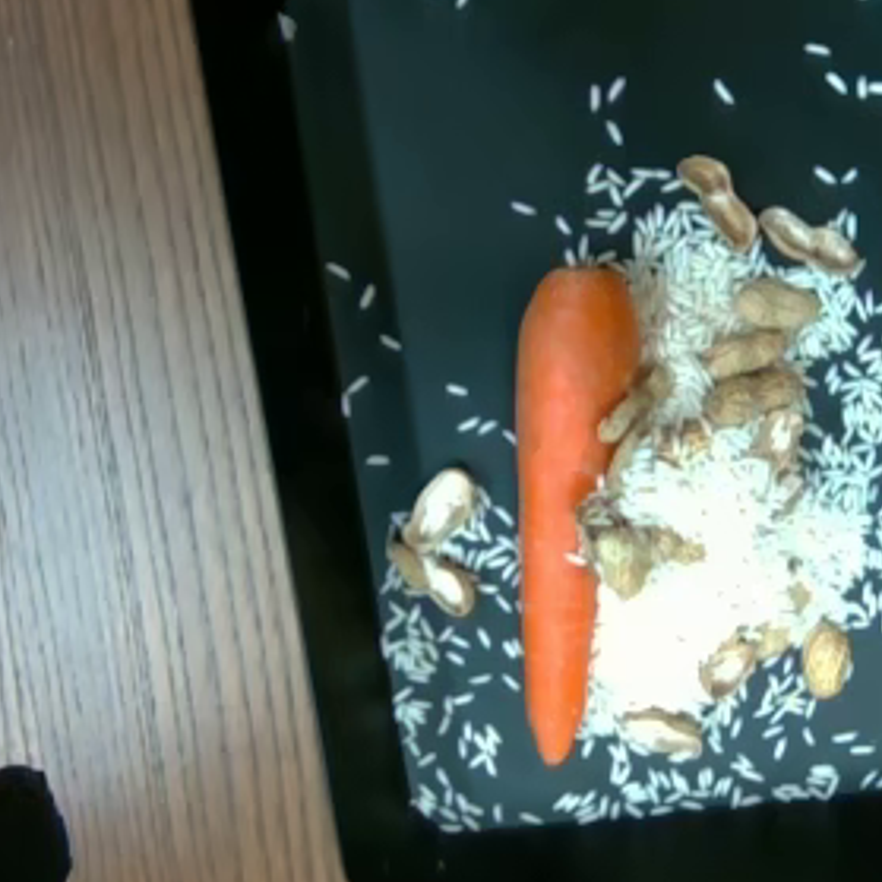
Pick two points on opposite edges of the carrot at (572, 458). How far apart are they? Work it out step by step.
Real size ≈ 13.7 cm
Edge pixels: (556, 763), (582, 271)
Size in pixels = √((582 − 556)² + (763 − 271)²) = 493 px
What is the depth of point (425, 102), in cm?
27.3
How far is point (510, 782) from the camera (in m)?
0.302
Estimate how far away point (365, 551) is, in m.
0.292
